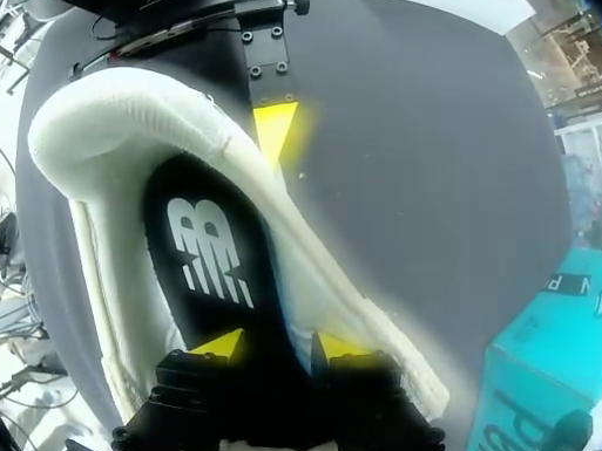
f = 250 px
Operator: distance camera the surface at column 455, row 229
[cm]
Robot: 17.1 cm
Operator: How far is the surface at column 489, row 259 away from the surface at column 405, row 248 (cm)?
Robot: 10.3 cm
Operator: Is distance camera to the surface at column 419, row 316 smaller than 36 cm? True or false?
Robot: true
Operator: How far does the surface at column 86, row 319 lie from the point of view of this shot (cm)?
Robot: 12.9 cm
Operator: Is the camera more than 30 cm away from the surface at column 471, row 198? True or false?
Robot: false
Operator: Estimate the distance that separates the surface at column 471, row 198 and the surface at column 86, row 319. [cm]
Robot: 33.0 cm
Operator: Range to the surface at column 405, row 248 (cm)?
Robot: 16.4 cm
